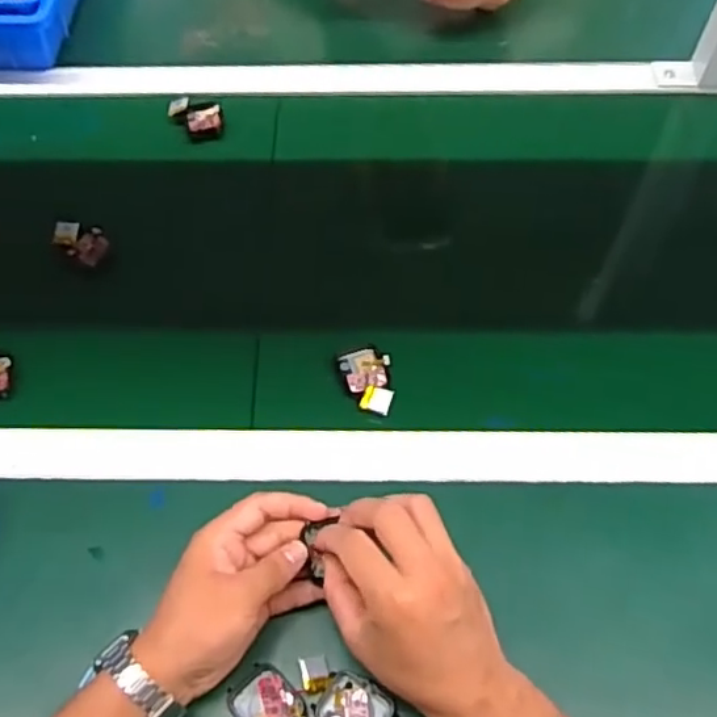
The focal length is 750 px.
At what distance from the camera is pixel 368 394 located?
1.862 feet

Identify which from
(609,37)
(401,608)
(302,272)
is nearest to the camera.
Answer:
(401,608)

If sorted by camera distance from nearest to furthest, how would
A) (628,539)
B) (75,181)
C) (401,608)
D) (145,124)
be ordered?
(401,608) → (628,539) → (145,124) → (75,181)

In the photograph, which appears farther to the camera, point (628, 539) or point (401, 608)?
point (628, 539)

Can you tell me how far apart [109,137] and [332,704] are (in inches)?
23.35

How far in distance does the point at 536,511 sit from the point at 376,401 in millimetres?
141

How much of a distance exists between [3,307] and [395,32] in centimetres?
67.1

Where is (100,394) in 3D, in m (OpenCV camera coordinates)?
(-0.207, 0.029, 0.590)

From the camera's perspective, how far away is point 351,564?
40.6 centimetres

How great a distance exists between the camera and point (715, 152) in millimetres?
839

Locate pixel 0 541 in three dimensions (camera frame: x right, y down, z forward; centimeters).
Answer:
(-24.9, 12.7, 50.1)

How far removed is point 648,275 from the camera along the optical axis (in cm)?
94.5

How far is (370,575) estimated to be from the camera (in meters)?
0.396

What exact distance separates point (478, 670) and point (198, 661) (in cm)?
15.6

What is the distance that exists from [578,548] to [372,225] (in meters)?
0.704

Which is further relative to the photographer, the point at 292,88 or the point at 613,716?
the point at 292,88

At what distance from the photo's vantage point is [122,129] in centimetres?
76.3

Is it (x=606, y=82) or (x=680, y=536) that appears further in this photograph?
(x=606, y=82)

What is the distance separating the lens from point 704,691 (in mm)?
463

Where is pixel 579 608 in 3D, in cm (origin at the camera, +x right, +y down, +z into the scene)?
(14.8, 16.8, 49.7)

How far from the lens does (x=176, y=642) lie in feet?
1.341

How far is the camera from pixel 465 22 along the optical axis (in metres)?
0.873

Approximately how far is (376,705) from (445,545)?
11.9 centimetres
